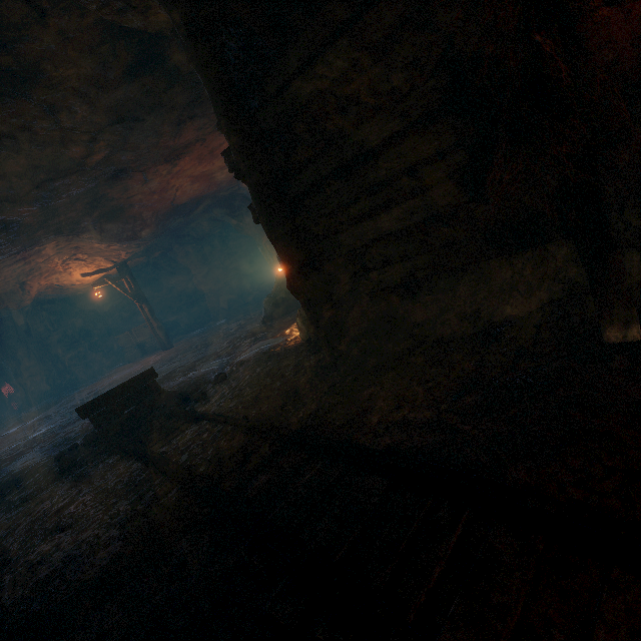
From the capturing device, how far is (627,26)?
2119 millimetres

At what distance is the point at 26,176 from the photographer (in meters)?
5.98

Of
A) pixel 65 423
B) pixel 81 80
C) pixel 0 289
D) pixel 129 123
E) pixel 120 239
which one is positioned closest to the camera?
pixel 81 80

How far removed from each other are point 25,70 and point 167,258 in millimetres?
16555

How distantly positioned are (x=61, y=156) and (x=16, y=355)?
18.4m

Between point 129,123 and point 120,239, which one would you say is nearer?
point 129,123

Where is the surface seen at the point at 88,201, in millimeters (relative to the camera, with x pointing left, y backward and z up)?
(6053, -8367, 3098)

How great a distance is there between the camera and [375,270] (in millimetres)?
3545

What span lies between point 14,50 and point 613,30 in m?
5.93

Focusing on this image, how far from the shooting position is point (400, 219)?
125 inches

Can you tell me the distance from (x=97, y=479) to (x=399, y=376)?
3.77 meters

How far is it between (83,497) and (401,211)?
4.43m

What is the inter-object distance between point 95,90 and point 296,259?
428 centimetres

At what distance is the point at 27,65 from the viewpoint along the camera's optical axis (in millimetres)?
4016

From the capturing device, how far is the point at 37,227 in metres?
8.21

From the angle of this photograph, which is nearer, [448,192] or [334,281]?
[448,192]

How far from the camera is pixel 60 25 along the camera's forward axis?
12.3 feet

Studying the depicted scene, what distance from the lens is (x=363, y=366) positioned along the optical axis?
370cm

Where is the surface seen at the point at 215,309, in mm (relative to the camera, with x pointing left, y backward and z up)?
(6297, -19281, 633)

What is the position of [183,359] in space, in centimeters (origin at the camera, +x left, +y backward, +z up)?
(470, -1101, -132)

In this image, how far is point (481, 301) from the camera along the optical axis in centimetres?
347

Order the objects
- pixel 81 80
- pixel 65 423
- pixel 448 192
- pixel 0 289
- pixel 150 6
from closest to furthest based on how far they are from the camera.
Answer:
1. pixel 448 192
2. pixel 150 6
3. pixel 81 80
4. pixel 65 423
5. pixel 0 289

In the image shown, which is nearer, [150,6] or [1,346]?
[150,6]
